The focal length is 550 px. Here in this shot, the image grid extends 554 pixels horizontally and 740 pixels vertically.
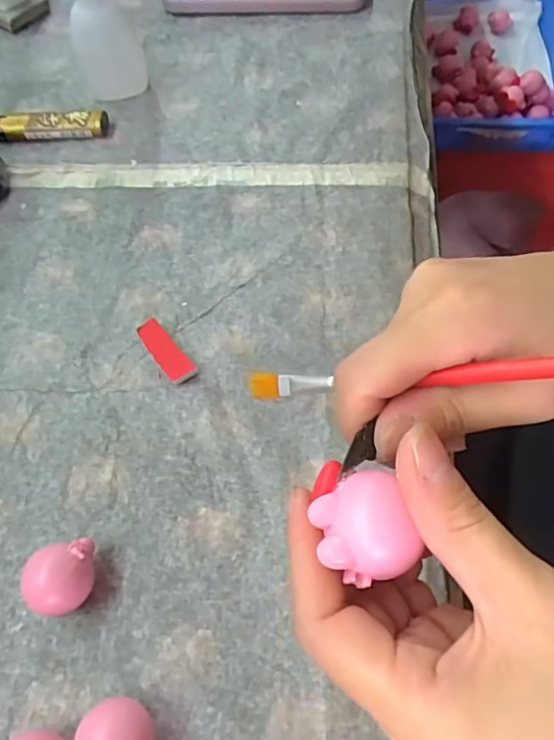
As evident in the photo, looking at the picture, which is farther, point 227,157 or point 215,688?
point 227,157

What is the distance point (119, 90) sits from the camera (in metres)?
0.41

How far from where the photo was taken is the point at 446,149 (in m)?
0.73

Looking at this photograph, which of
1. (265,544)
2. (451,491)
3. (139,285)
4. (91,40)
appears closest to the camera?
(451,491)

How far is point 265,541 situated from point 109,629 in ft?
0.25

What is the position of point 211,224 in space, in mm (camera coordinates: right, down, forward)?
(-41, -91, 345)

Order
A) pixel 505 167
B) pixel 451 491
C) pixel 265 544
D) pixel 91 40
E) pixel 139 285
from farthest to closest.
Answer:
1. pixel 505 167
2. pixel 91 40
3. pixel 139 285
4. pixel 265 544
5. pixel 451 491

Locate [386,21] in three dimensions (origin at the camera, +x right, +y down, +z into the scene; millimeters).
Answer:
(84, -268, 423)

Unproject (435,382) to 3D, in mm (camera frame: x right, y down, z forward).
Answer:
(48, 4, 165)

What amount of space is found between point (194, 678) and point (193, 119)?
34.5 centimetres

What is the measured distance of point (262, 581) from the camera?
0.817 feet

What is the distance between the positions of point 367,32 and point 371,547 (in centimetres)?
40.9

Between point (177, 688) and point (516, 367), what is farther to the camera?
point (177, 688)

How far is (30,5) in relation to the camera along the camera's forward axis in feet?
1.51

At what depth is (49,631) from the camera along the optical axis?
0.25m

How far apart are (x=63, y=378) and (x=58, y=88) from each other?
9.99 inches

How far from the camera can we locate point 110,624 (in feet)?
0.81

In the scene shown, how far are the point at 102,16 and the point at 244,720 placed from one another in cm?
41.3

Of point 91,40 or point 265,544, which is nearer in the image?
point 265,544

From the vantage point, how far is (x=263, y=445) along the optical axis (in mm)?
277

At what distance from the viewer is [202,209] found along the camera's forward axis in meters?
0.35

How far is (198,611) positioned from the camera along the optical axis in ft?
0.81

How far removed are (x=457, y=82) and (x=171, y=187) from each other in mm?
601
